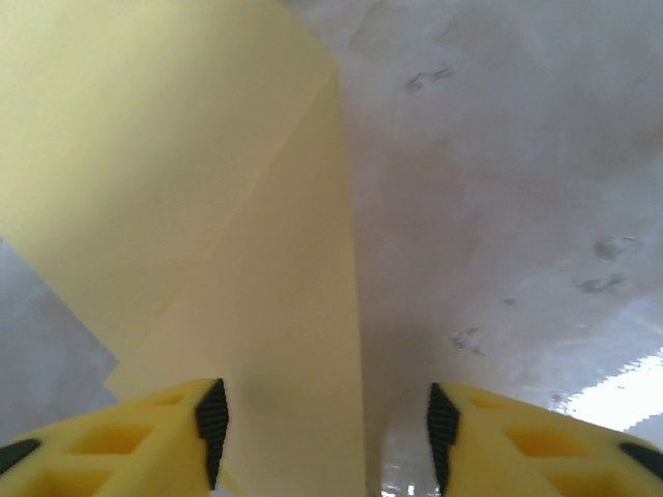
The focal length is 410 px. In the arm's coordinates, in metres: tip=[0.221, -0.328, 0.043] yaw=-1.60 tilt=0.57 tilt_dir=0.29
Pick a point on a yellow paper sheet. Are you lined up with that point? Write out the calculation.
Yellow paper sheet: at (156, 156)
Going straight down, the gripper lands at: (347, 373)
Error right in the image ≈ -0.066 m
Error up in the image ≈ 0.071 m
Image right, in the arm's axes = (cos(yaw), sin(yaw)) = (cos(-1.60), sin(-1.60)) = (-0.029, -1.000)
Image up, in the arm's axes = (-sin(yaw), cos(yaw)) = (1.000, -0.029)
Move = error right × image right + error up × image up = -0.066 × (-0.029, -1.000) + 0.071 × (1.000, -0.029) = (0.073, 0.064) m
New position = tip + move = (0.221, -0.328) + (0.073, 0.064) = (0.294, -0.264) m
Length of the move = √(0.073² + 0.064²) = 0.097 m
Lined up (within 0.02 m)? 0.097 ≥ 0.02, so no
